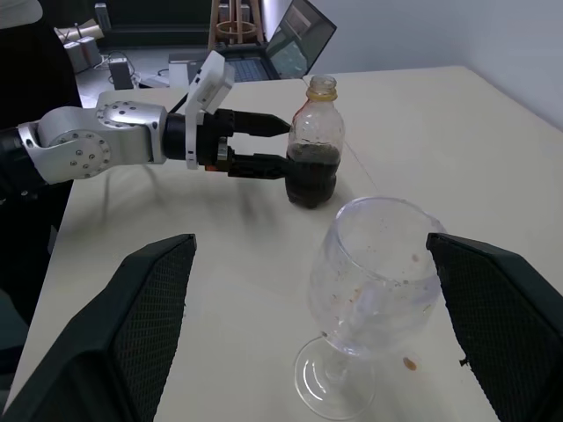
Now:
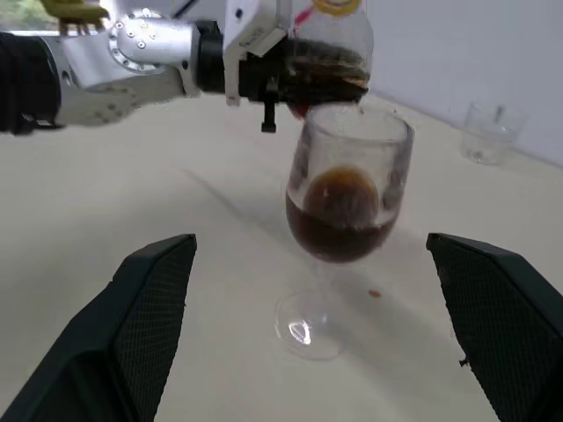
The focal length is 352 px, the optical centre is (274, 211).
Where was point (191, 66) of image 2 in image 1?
moved
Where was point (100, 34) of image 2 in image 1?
moved
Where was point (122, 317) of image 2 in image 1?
on the gripper
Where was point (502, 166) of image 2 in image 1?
out of view
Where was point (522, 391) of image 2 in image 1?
on the gripper
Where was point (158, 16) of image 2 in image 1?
moved
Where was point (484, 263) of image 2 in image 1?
on the gripper
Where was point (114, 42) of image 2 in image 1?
moved
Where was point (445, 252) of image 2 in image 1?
on the gripper
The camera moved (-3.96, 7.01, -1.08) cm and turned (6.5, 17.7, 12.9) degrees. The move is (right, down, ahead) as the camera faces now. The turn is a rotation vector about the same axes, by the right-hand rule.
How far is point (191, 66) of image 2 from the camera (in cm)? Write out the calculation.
Same point in image 1: it moved, so can't triangulate
Estimated depth ~ 28.1 cm
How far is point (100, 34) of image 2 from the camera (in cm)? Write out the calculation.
Same point in image 1: it moved, so can't triangulate
Estimated depth ~ 26.7 cm
